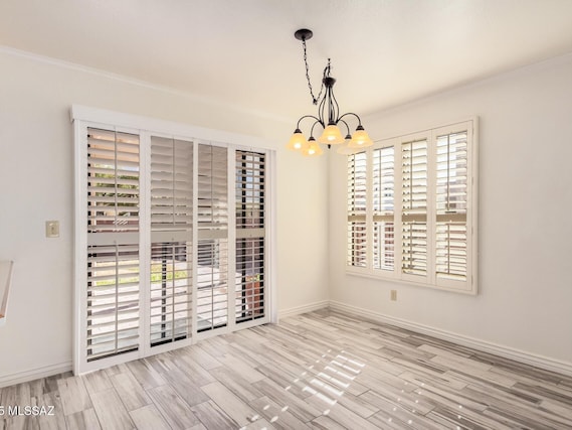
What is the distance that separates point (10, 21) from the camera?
2272 mm

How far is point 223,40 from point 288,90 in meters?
1.06

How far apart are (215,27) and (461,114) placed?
2.46 m

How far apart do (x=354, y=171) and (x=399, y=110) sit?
2.99ft

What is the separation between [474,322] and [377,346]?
958 mm

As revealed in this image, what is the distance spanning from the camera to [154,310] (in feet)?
10.7

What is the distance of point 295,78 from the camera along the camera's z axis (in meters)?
3.16

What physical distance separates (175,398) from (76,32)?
263cm

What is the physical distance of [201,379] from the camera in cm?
274

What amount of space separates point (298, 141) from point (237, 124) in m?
1.70

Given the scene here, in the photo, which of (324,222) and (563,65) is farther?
(324,222)

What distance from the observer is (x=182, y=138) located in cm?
342

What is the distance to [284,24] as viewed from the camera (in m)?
2.29

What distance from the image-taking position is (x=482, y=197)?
326cm

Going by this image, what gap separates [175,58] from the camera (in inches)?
110

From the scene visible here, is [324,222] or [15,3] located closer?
[15,3]

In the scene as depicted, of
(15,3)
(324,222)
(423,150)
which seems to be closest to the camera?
(15,3)

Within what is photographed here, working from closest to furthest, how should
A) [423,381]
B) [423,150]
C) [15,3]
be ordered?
[15,3]
[423,381]
[423,150]

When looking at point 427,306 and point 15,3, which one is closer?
point 15,3

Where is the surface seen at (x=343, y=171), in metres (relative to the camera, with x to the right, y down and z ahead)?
(0.76, -0.57, 4.60)

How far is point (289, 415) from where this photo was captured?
2246mm

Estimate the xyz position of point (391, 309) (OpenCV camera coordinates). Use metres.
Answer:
(1.23, 1.10, 4.04)

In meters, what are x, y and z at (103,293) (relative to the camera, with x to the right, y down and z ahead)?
(-1.55, 0.66, 2.96)
